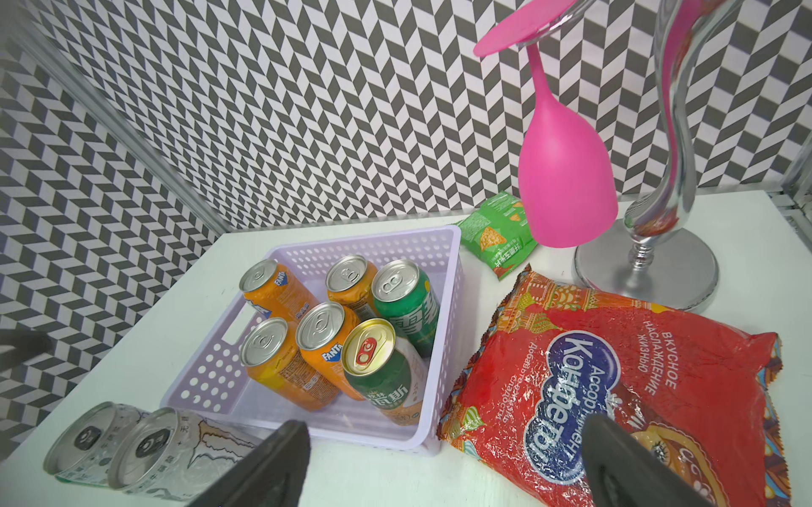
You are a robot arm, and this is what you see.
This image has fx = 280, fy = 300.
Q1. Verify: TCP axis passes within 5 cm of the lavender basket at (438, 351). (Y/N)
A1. N

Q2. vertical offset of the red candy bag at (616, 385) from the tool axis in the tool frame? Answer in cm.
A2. down 10.6 cm

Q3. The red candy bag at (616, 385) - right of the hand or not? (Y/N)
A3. Y

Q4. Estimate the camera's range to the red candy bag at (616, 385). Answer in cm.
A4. 24.4 cm

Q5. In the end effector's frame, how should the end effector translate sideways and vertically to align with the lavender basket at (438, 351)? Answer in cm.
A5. right 0.8 cm, down 10.3 cm

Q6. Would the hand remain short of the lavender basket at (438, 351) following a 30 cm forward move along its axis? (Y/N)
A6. N

